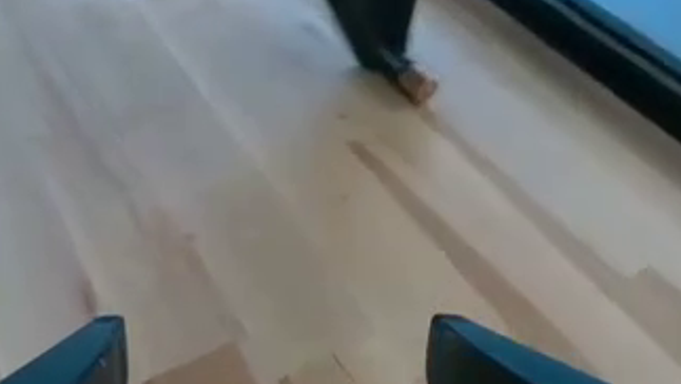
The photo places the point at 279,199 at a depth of 30.0 centimeters.
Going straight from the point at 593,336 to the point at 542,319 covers 1.9 centimeters.
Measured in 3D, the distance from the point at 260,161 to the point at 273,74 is 6.3 centimeters.
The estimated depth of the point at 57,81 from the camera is 33.6 centimeters.
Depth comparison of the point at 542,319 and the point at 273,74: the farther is the point at 273,74.
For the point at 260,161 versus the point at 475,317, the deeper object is the point at 260,161.
